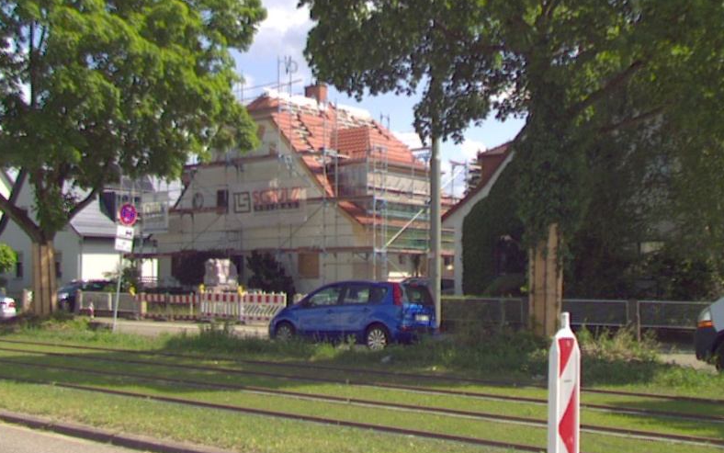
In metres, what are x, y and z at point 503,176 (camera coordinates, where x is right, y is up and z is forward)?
(4.99, 1.70, 32.81)

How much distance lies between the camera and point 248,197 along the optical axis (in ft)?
130

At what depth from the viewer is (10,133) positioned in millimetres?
29045

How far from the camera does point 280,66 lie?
39.2 m

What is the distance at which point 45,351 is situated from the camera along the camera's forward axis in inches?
792

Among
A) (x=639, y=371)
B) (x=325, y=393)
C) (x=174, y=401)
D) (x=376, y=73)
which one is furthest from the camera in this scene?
(x=376, y=73)

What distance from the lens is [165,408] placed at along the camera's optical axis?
35.3ft

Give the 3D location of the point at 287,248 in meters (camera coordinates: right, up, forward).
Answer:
(-3.26, -0.93, 39.53)

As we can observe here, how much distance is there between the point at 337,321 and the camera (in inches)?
765

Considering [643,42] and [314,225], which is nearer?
[643,42]

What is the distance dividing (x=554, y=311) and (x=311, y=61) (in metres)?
6.68

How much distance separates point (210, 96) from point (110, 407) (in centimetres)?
1559

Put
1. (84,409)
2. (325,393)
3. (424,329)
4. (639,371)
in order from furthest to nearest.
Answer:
(424,329) > (639,371) > (325,393) > (84,409)

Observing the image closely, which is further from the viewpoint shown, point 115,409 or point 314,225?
point 314,225

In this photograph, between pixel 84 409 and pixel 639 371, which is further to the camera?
pixel 639 371

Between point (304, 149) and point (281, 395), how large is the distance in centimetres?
2892

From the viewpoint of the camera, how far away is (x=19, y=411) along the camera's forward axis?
9.82 meters

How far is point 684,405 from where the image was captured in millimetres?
11313

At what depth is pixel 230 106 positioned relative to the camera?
26654mm

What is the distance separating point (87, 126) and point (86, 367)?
39.2 ft

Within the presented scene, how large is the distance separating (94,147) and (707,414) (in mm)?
22407

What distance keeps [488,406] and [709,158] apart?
1323cm

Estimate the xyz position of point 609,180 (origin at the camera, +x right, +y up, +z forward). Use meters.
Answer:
(6.14, 1.11, 23.14)
